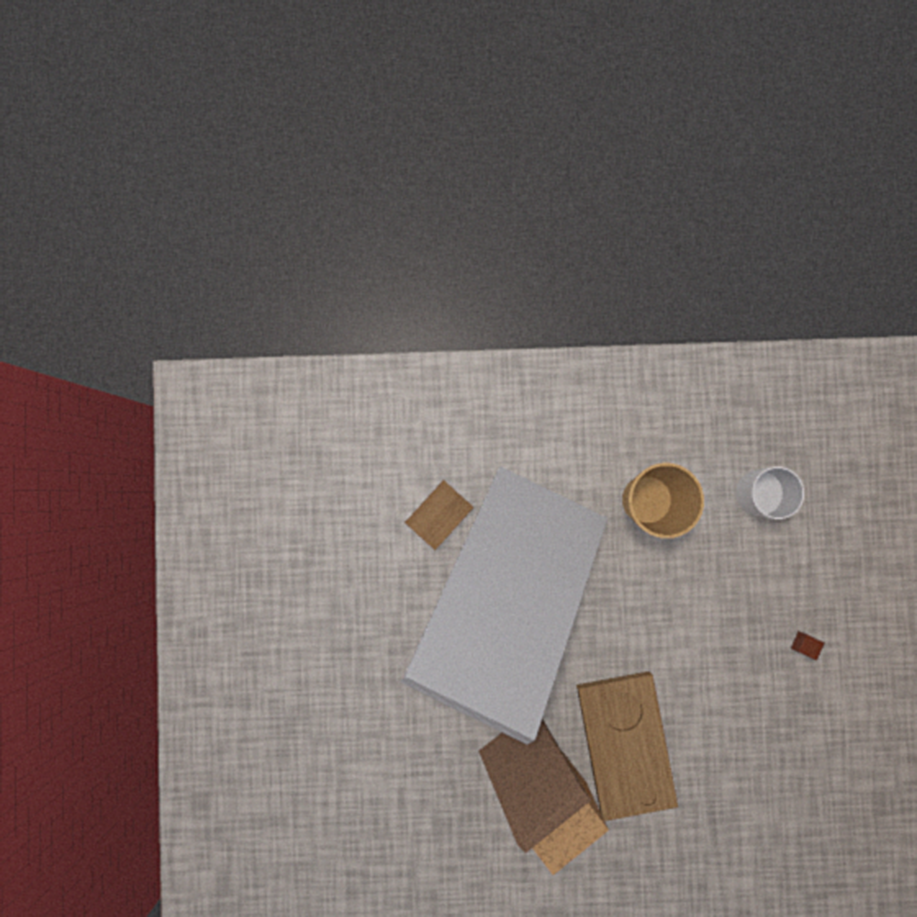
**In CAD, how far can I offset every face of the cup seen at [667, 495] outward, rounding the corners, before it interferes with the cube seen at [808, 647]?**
192 mm

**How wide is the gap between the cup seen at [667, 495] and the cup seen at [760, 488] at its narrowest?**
65 mm

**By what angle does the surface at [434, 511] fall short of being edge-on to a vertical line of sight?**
90°

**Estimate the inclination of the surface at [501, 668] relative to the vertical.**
59°

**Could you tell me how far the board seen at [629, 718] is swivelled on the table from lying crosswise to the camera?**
80°

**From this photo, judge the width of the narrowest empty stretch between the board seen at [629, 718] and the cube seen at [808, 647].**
161 mm

